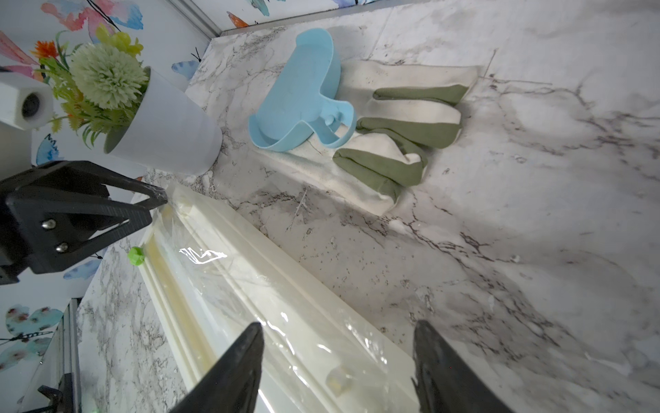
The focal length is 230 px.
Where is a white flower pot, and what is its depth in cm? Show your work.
Pixel: (170, 139)
Opposite edges: (148, 166), (192, 101)
Apparent size = √((192 - 148)² + (166 - 101)²) = 78 px
Actual size ≈ 10.8 cm
Depth = focal length × actual size / apparent size = 230 × 10.8 / 78 = 31.8 cm
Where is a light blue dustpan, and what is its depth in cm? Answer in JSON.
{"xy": [299, 110], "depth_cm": 28.4}
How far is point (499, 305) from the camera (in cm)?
14.1
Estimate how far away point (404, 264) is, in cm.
17.7
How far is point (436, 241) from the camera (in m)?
0.17
